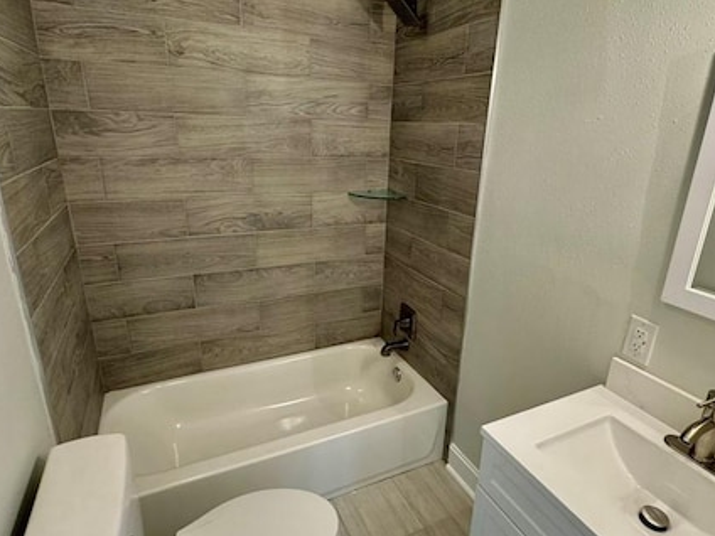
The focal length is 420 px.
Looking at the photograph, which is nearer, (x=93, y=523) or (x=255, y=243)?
(x=93, y=523)

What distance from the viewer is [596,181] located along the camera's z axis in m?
1.16

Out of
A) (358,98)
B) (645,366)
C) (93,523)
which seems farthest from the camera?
(358,98)

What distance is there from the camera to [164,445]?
199cm

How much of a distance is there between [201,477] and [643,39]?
1888 mm

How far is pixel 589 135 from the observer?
3.81 feet

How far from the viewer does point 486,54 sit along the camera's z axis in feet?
4.77

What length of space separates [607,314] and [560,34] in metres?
0.83

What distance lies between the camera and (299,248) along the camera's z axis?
7.08 ft

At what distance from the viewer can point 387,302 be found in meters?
2.37

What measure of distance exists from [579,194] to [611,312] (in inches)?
13.9

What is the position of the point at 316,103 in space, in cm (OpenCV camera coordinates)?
(-18, -76, 197)

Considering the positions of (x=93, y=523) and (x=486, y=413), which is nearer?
(x=93, y=523)

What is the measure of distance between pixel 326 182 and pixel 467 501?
62.3 inches

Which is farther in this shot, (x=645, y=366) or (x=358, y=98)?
(x=358, y=98)

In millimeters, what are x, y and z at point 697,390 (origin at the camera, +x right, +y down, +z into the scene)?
(829, 297, 979)

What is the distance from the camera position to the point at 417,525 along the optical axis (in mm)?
1678

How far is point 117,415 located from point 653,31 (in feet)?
7.63

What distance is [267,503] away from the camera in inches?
50.7

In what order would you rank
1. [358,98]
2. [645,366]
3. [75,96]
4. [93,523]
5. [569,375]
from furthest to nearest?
[358,98] > [75,96] > [569,375] > [645,366] > [93,523]

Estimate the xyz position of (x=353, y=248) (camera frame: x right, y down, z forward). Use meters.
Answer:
(-0.01, -0.10, 2.26)

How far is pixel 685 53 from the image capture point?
0.92 meters

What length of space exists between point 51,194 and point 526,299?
1.67 meters
